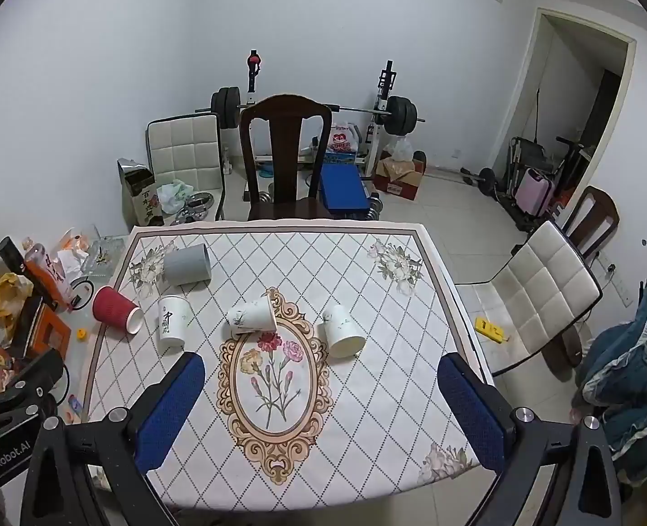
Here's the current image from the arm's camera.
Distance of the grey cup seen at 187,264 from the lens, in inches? 22.2
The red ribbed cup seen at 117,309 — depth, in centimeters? 46.7
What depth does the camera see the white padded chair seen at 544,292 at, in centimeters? 84.3
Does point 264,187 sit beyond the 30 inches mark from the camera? yes
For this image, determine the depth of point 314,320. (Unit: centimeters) 59.0
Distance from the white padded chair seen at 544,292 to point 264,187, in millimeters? 2003
